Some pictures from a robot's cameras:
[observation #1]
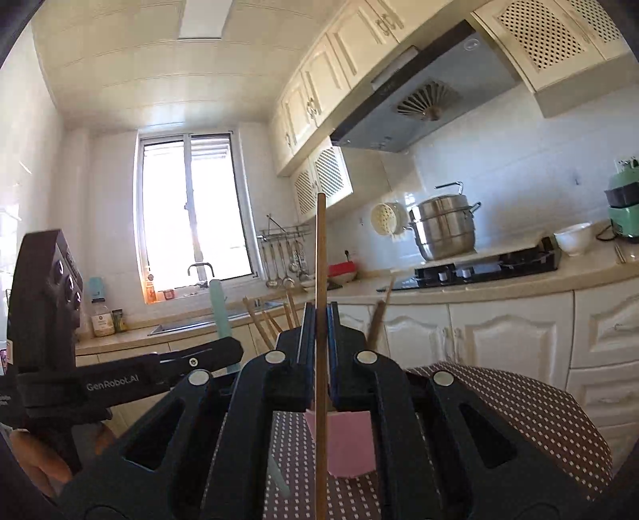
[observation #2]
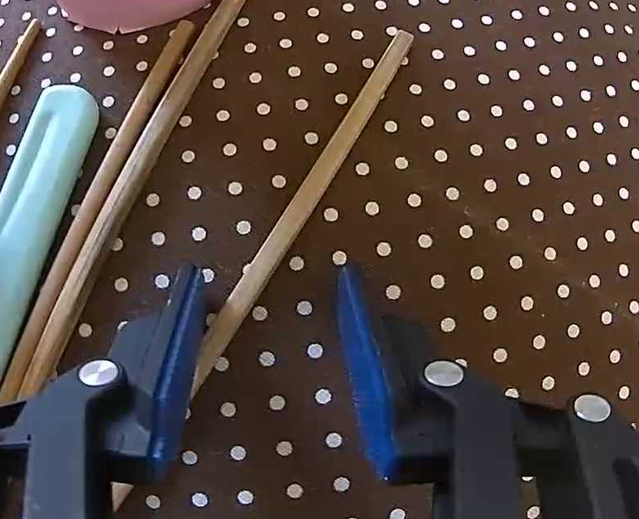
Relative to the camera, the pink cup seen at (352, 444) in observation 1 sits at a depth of 0.2 m.
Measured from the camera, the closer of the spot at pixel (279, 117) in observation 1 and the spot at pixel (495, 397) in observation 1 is the spot at pixel (495, 397) in observation 1.
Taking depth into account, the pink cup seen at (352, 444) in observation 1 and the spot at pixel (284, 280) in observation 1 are 1.7 m apart.
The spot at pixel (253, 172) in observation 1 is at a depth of 2.0 m.
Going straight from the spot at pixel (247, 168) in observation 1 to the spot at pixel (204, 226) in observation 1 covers 0.6 m.
